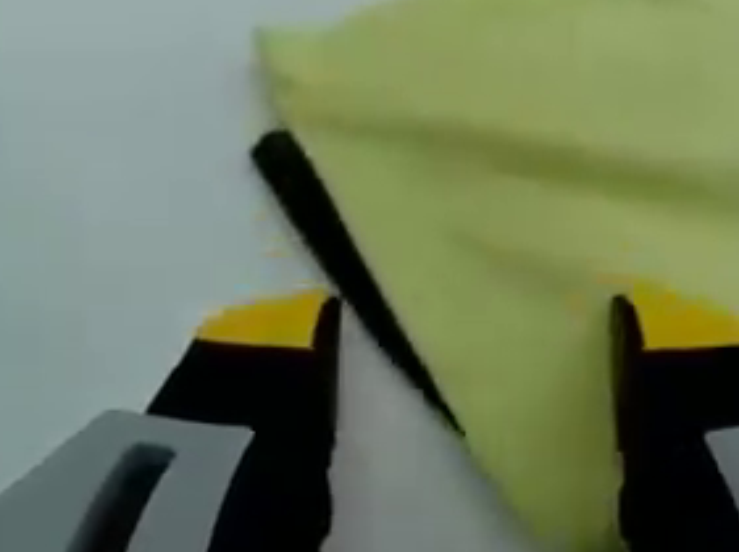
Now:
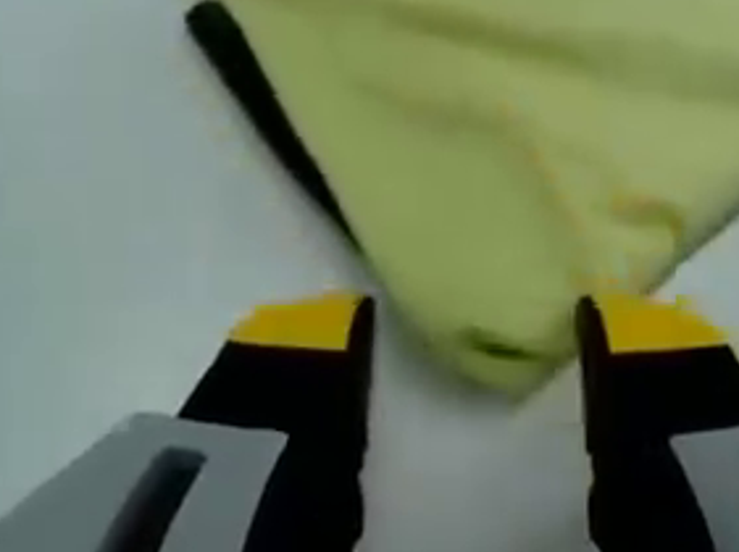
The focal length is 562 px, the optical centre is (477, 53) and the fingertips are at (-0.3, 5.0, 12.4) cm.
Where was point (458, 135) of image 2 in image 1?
[569, 300]
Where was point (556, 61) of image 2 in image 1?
[678, 199]
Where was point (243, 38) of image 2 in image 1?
[318, 181]
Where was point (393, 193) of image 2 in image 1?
[502, 384]
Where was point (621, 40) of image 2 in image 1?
out of view
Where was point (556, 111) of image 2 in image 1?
[679, 264]
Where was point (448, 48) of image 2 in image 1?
[560, 198]
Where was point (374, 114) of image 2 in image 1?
[478, 287]
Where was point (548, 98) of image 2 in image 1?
[670, 248]
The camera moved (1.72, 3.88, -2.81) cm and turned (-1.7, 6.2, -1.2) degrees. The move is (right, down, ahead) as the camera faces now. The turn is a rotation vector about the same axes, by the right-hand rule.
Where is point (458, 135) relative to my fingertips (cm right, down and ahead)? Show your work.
Same point in image 1: (569, 300)
Lens distortion: too large to triangulate
Depth ≈ 16.3 cm
Right of the camera = (x - centre x) * depth / focal length = (458 - 477) * 16.3 / 562 = -0.6 cm
Down from the camera = (y - centre y) * depth / focal length = (135 - 53) * 16.3 / 562 = 2.4 cm
Offset = (right, down, depth) - fingertips = (-0.6, 2.4, 16.3) - (-0.3, 5.0, 12.4) = (-0.3, -2.6, 3.9) cm
Between the fingers? no
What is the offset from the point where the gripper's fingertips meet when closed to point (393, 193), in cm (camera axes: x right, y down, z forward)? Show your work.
Same point in image 1: (502, 384)
Lens distortion: too large to triangulate
Depth ≈ 14.6 cm
Right of the camera ≈ -2.3 cm
Down from the camera ≈ 3.8 cm
Offset = (right, down, depth) - fingertips = (-2.3, 3.8, 14.6) - (-0.3, 5.0, 12.4) = (-2.0, -1.2, 2.2) cm
Between the fingers? no
